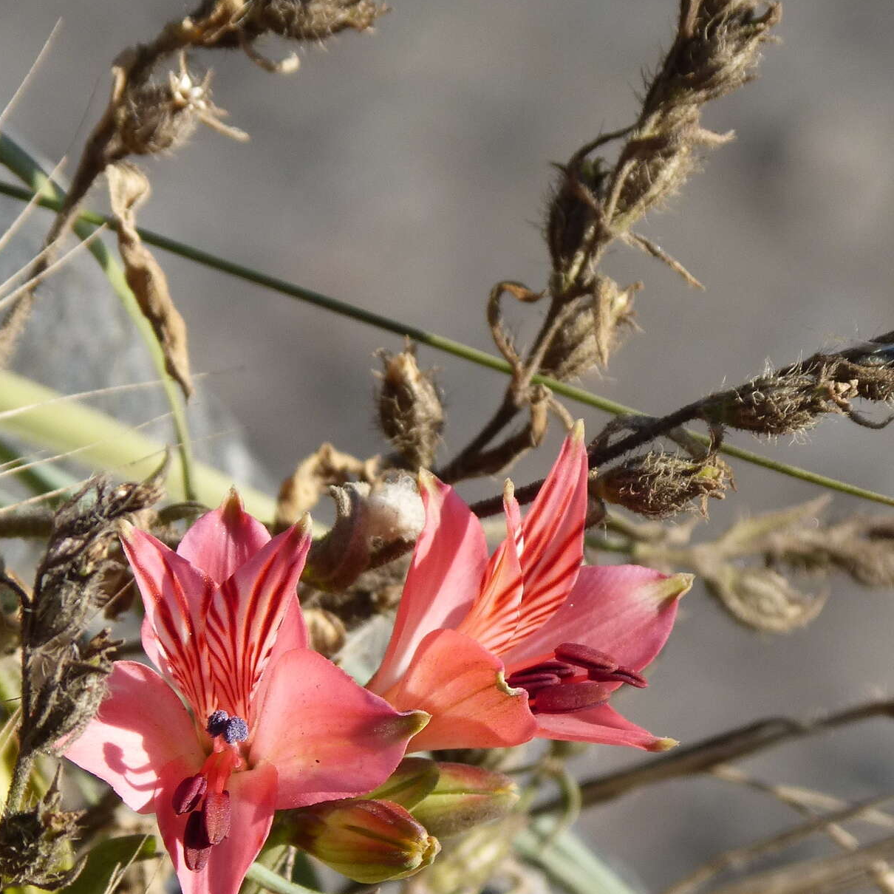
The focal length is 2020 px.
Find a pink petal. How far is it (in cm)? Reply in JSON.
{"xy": [436, 578], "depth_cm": 19.6}
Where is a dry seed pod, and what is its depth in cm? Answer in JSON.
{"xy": [408, 410], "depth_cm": 22.0}
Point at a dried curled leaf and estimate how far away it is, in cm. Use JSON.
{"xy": [147, 273], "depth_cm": 22.9}
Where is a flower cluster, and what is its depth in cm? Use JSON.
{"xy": [340, 729], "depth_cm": 18.4}
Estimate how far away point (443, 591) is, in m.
0.20
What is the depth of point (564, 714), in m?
0.20
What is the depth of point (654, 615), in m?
0.20
